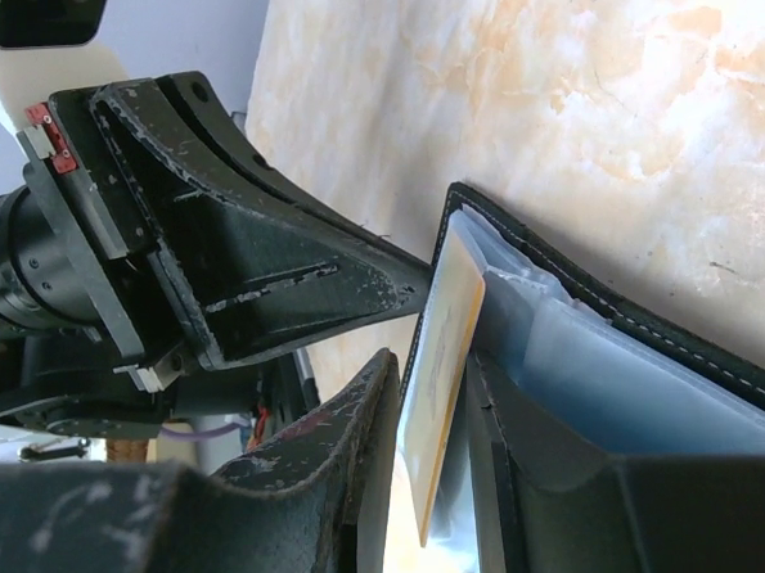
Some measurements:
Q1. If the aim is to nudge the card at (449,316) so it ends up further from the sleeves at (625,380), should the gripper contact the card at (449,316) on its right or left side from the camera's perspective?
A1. right

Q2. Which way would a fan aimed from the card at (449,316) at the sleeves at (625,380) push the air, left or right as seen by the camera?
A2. right

